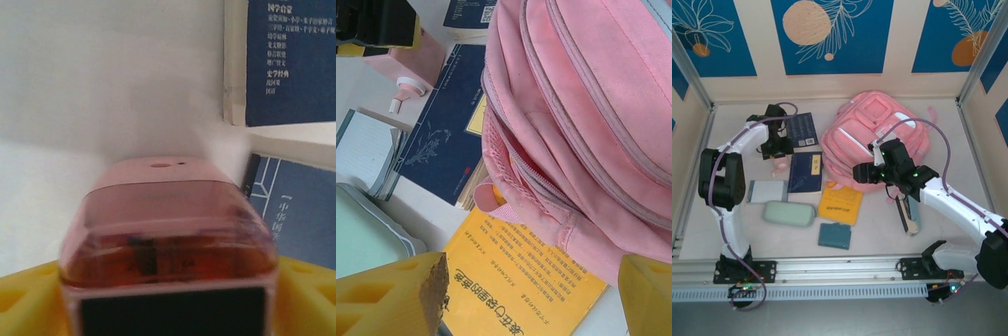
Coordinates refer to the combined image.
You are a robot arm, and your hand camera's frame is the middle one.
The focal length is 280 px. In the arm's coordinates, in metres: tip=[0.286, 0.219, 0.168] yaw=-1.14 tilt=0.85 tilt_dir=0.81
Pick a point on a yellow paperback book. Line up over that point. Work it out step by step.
Yellow paperback book: at (516, 280)
Going straight down, the gripper lands at: (588, 261)
Offset right in the image ≈ -0.073 m
Offset up in the image ≈ -0.018 m
Image right, in the arm's axes = (cos(yaw), sin(yaw)) = (cos(-1.14), sin(-1.14)) = (0.418, -0.909)
Image up, in the arm's axes = (-sin(yaw), cos(yaw)) = (0.909, 0.418)
Move = offset right × image right + offset up × image up = -0.073 × (0.418, -0.909) + (-0.018) × (0.909, 0.418) = (-0.047, 0.059) m
Goal = tip + move = (0.286, 0.219) + (-0.047, 0.059) = (0.239, 0.278) m
Length of the move = √((-0.047)² + 0.059²) = 0.075 m
Lined up before the move (within 0.02 m)? 0.075 ≥ 0.02, so no
